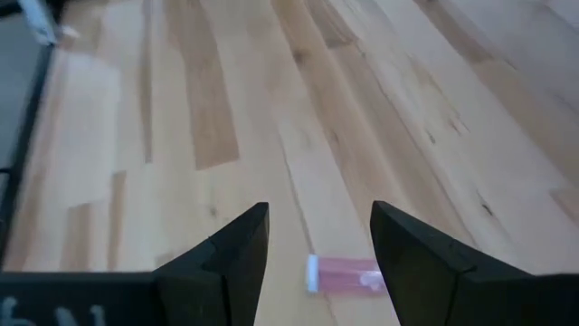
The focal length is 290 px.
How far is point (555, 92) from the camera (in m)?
0.28
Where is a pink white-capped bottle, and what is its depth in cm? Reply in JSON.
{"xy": [345, 273], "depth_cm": 22.4}
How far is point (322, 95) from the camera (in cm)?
31.9
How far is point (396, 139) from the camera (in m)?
0.28
